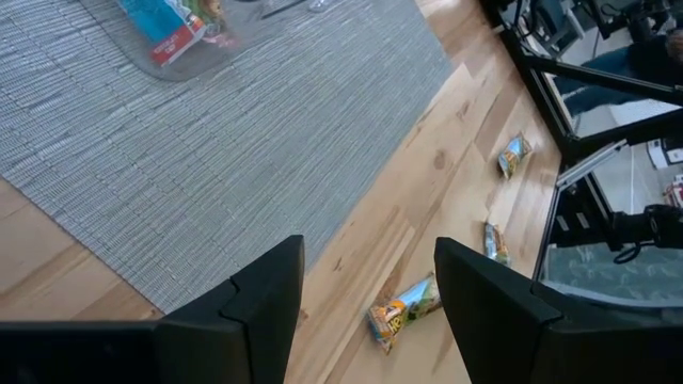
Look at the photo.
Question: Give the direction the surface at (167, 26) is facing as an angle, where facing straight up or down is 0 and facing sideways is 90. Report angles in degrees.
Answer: 62°

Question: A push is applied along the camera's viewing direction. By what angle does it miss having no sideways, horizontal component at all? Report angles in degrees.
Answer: 42°

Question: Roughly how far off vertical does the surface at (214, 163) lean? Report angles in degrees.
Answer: 90°

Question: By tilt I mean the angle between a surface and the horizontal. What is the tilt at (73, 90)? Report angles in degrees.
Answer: 0°

